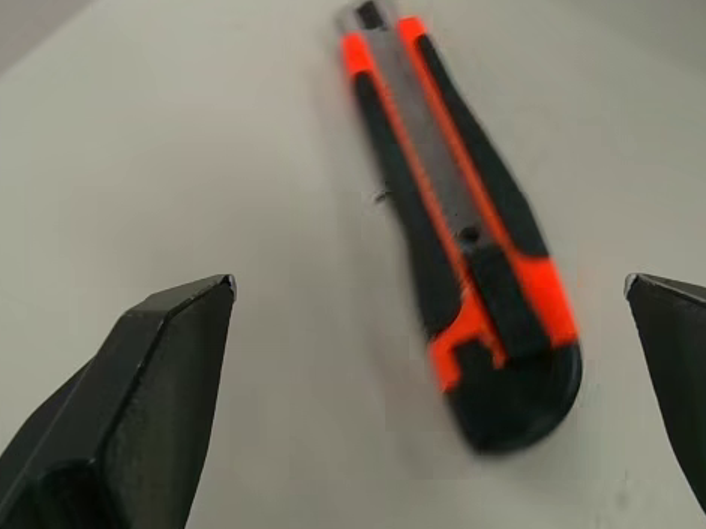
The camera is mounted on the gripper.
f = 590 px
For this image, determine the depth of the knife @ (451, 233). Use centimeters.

16.4

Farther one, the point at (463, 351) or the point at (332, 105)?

point at (332, 105)

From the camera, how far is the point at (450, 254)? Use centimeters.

16.2

